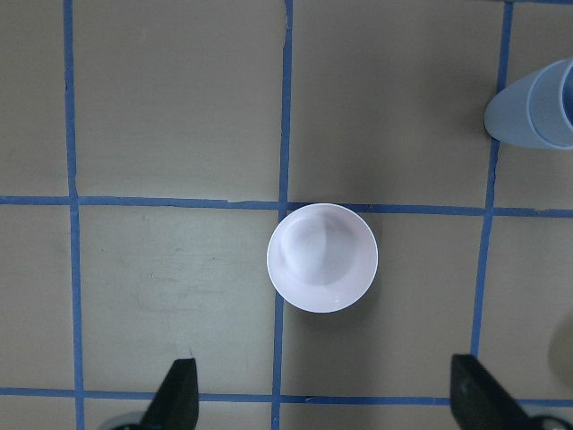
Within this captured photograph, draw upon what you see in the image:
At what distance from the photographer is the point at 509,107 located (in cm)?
40.3

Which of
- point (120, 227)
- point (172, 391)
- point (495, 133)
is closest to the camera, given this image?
point (172, 391)

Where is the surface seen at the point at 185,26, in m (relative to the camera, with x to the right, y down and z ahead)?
(-0.113, -0.208, 0.454)

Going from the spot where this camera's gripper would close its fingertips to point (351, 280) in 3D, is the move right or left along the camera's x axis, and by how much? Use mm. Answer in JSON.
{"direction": "right", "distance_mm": 59}

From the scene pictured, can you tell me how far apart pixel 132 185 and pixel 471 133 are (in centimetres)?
39.2

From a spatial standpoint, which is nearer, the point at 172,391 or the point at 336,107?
the point at 172,391

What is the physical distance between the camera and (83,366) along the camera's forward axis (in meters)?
0.504

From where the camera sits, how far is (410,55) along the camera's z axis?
0.461m

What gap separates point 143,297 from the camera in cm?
49.3

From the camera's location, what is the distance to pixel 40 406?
0.509 meters

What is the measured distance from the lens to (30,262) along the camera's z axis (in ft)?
1.595

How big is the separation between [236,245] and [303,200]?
0.095 metres

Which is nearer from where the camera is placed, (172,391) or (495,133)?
(172,391)

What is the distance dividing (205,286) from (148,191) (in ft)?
0.423

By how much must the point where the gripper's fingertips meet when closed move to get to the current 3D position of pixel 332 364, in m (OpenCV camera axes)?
(0.041, 0.123, 0.347)

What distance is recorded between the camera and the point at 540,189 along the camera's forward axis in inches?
19.01

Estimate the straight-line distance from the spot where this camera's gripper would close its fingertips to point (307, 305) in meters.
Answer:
0.296

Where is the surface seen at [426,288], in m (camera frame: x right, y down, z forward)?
(0.165, 0.086, 0.496)

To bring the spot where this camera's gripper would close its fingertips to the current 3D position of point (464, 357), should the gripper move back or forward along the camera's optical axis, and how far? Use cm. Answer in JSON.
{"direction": "back", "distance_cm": 2.0}

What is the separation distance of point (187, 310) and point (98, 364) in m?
0.130

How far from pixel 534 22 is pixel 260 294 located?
0.435 meters

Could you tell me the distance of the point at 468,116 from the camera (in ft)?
1.544

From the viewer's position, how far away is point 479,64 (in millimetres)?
463

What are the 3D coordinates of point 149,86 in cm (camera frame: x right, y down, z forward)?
(-15.5, -14.5, 46.2)

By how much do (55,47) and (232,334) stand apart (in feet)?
1.253

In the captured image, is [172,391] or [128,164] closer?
[172,391]

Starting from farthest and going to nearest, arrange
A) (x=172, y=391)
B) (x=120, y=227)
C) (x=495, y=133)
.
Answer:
(x=120, y=227) > (x=495, y=133) > (x=172, y=391)
